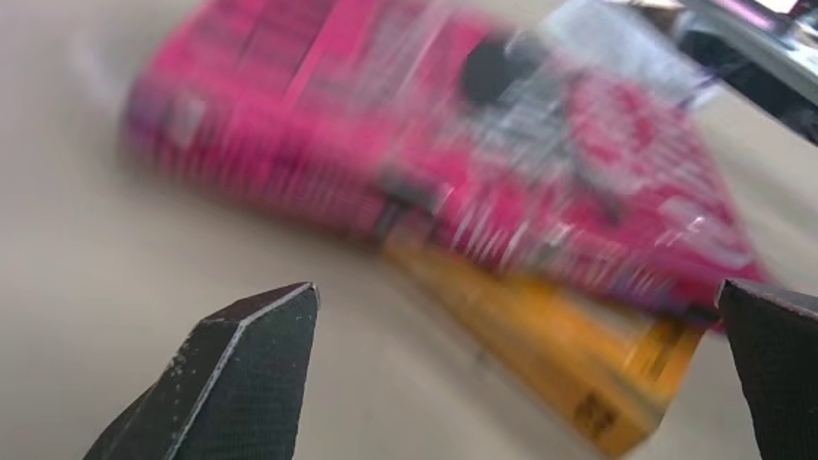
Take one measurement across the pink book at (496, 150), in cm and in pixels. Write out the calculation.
Actual size ≈ 22.6 cm
Edges: (178, 28), (752, 249)
Apparent size = √((752 − 178)² + (249 − 28)²) = 615 px
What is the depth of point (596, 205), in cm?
21.0
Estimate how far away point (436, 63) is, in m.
0.24
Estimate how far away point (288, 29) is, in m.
0.21
